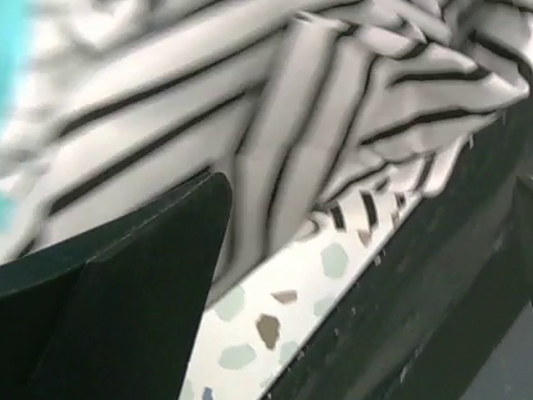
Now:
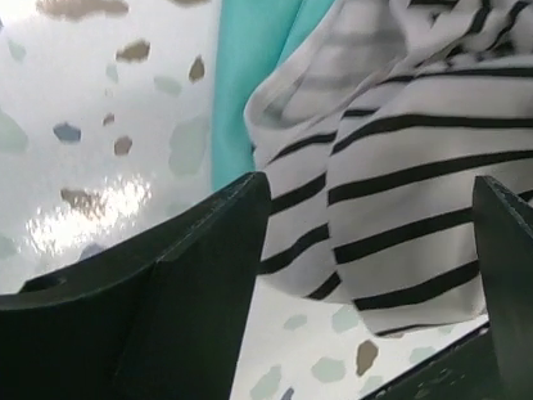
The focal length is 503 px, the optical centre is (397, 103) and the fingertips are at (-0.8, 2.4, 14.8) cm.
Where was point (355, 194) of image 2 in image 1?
[69, 203]
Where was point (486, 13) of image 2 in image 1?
out of view
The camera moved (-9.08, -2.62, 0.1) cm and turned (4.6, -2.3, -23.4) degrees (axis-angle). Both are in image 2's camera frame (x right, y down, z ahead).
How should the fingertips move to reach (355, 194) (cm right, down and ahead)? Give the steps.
Match in image 1: (69, 203)
Lens distortion: small
Without the rotation = (69, 203) rotated by (-4.6, 2.3, 23.4) degrees = (74, 108)
Parallax in x = 74 - 355 = -281 px
Pixels from centre = 74 - 397 = -323 px
Depth = (focal length * move right - pixels from centre * move ahead) / parallax = (503 * (-9.08) - (-323) * 0.1) / (-281) = (-4567.24 - (-32.3)) / (-281) = -4534.94 / (-281) = 16.1 cm
Right of the camera = (x - centre x) * depth / focal length = (355 - 397) * 16.1 / 503 = -1.3 cm
Down from the camera = (y - centre y) * depth / focal length = (194 - 103) * 16.1 / 503 = 2.9 cm
From the fingertips = (right, down, depth) - fingertips = (-1.3, 2.9, 16.1) - (-0.8, 2.4, 14.8) = (-0.5, 0.5, 1.3) cm
Between the fingers? maybe
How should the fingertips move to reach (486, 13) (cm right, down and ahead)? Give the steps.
Match in image 1: out of view, so can't triangulate
Depth ≈ 19.1 cm
Right of the camera = (x - centre x) * depth / focal length = (486 - 397) * 19.1 / 503 = 3.4 cm
Down from the camera = (y - centre y) * depth / focal length = (13 - 103) * 19.1 / 503 = -3.4 cm
From the fingertips = (right, down, depth) - fingertips = (3.4, -3.4, 19.1) - (-0.8, 2.4, 14.8) = (4.2, -5.8, 4.3) cm
Between the fingers? no
